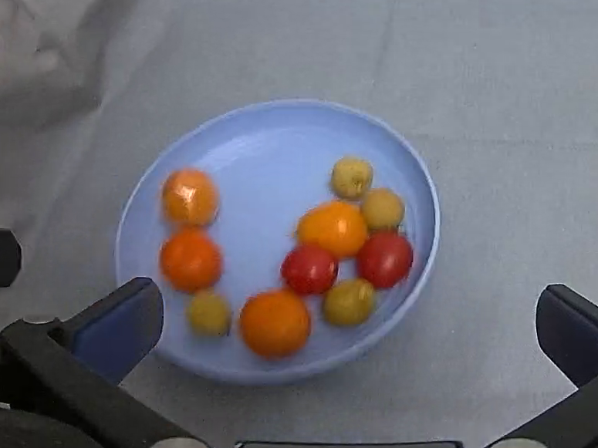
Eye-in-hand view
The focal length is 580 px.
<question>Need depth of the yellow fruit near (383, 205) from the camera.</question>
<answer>13.0 in.</answer>
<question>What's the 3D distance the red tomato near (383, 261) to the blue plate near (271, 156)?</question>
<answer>4.7 in.</answer>
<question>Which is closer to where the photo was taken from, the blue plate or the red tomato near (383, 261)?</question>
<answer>The red tomato.</answer>
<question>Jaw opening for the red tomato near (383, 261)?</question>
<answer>1.1 in.</answer>
